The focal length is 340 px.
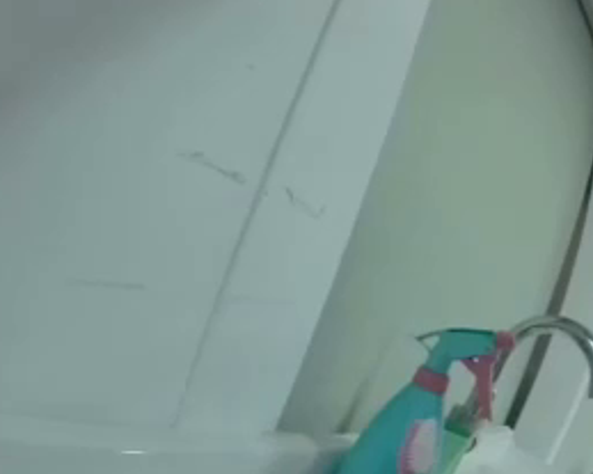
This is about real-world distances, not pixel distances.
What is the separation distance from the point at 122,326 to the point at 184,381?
64 millimetres

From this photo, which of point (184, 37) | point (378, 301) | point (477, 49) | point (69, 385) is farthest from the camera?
point (477, 49)

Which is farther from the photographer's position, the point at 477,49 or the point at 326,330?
the point at 477,49

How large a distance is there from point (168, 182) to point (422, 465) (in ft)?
1.00

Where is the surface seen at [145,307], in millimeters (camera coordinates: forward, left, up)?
(211, 100, -44)

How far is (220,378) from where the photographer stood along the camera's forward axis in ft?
0.81

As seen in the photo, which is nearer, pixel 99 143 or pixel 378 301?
pixel 99 143

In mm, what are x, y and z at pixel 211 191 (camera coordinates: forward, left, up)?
(233, 57, 32)

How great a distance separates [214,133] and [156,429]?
0.22 metres

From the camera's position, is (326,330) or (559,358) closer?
(326,330)

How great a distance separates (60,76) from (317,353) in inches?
14.93

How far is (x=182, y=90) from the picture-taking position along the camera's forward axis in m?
0.22

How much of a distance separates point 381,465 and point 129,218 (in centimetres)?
28.3

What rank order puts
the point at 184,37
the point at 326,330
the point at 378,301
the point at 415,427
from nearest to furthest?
the point at 184,37, the point at 415,427, the point at 326,330, the point at 378,301

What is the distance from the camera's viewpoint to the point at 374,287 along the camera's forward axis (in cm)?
50.4

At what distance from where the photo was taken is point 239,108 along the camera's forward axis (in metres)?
0.24

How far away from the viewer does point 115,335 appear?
7.90 inches

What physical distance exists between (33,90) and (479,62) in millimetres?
816

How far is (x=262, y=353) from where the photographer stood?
26.5cm

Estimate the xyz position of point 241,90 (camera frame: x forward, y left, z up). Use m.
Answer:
(0.240, 0.037, 0.103)

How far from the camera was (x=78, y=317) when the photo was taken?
187 millimetres

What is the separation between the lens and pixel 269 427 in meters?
0.28

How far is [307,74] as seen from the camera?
268 millimetres
